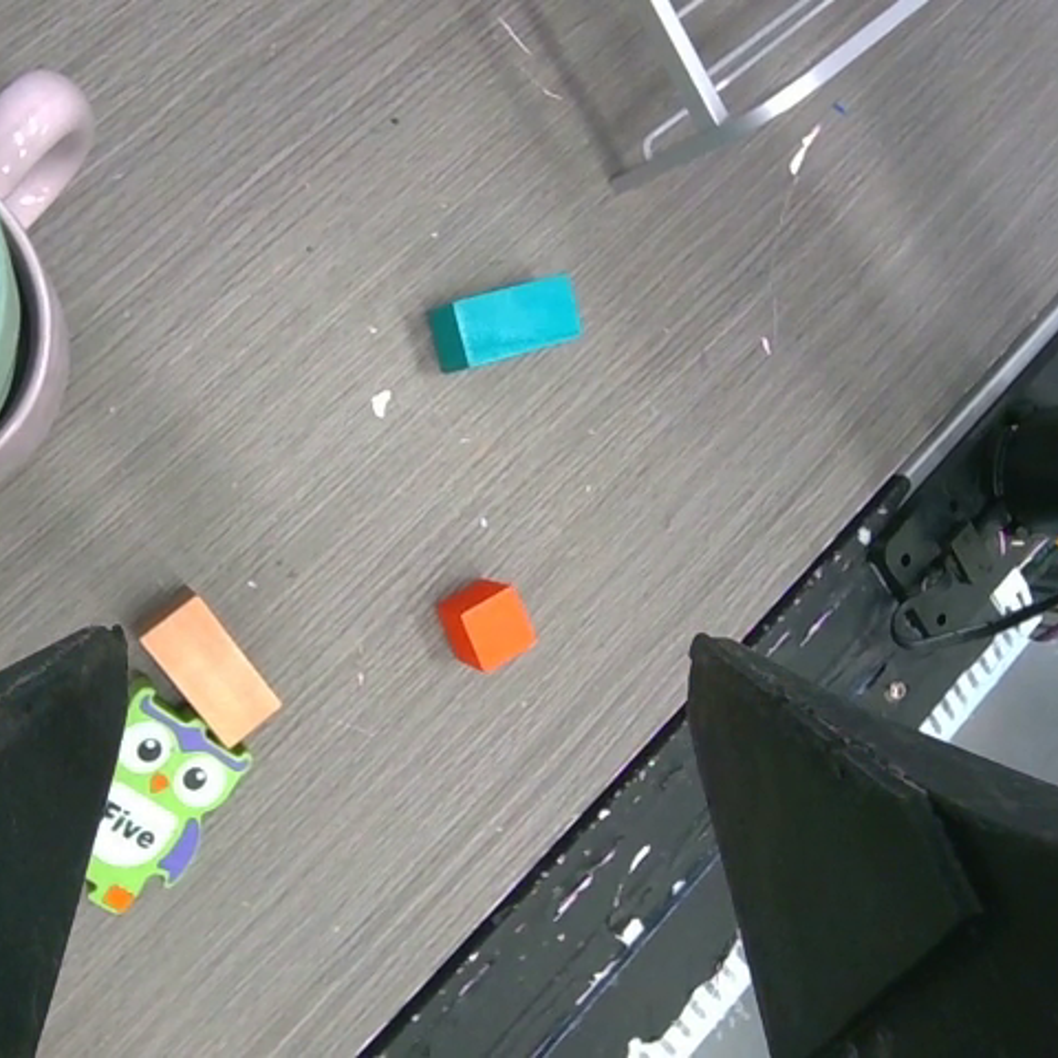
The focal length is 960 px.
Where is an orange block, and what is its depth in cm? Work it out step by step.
Location: (481, 611)
Endpoints: (467, 585), (506, 662)
Size in the image = √((506 - 467)² + (662 - 585)²) = 86 px
Physical size ≈ 3.3 cm
Distance = focal length · physical size / size in the image = 960 · 3.3 / 86 = 36.8 cm
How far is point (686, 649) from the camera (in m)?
0.42
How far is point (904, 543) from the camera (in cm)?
45.5
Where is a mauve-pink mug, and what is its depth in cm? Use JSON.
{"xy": [27, 142], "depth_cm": 24.0}
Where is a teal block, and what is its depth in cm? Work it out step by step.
Location: (501, 325)
Endpoints: (434, 341), (575, 306)
Size in the image = √((575 - 434)² + (341 - 306)²) = 145 px
Physical size ≈ 5.5 cm
Distance = focal length · physical size / size in the image = 960 · 5.5 / 145 = 36.4 cm
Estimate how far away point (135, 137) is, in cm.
32.1
